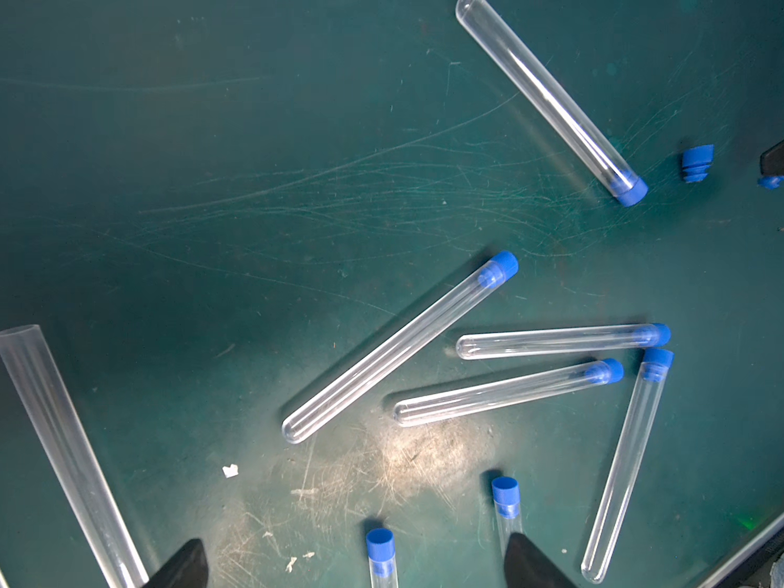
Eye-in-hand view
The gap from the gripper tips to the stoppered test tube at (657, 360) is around 25.9 centimeters.
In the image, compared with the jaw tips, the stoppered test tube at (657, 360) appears higher.
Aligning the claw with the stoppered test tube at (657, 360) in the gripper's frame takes 20.9 centimeters to the right and 3.9 centimeters down.
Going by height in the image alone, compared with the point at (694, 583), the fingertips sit higher.
